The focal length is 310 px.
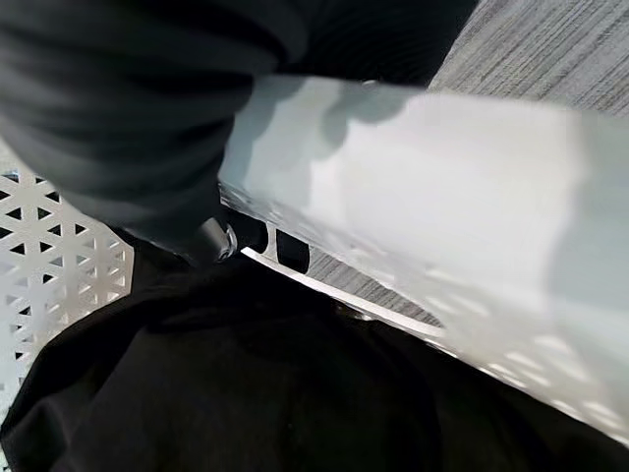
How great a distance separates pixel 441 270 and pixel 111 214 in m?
0.065

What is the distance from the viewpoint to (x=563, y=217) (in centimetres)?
4.2

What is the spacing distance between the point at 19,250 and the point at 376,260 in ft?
0.629

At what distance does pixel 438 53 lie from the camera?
7.2cm

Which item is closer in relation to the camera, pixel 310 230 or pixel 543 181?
pixel 543 181

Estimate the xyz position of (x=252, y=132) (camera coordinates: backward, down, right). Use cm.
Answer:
(-6.3, -2.4, -1.0)

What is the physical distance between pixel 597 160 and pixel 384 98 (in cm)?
3.0

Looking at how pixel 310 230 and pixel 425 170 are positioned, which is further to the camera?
pixel 310 230

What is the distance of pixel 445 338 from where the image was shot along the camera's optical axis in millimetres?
82

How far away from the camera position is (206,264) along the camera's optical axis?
0.304 ft

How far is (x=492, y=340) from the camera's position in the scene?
63 millimetres

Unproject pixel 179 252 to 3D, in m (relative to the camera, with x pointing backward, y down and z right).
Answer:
(-0.082, 0.001, -0.032)

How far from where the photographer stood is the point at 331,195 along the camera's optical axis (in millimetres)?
60

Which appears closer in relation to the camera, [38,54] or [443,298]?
[38,54]

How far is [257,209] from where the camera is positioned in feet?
0.267

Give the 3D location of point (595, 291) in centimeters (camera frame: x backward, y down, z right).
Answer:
(-4.2, 0.6, 4.0)

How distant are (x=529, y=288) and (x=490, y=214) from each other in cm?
1.3

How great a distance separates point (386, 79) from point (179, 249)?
0.208 ft

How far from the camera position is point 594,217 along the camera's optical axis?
1.59 inches

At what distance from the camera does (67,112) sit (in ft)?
0.147
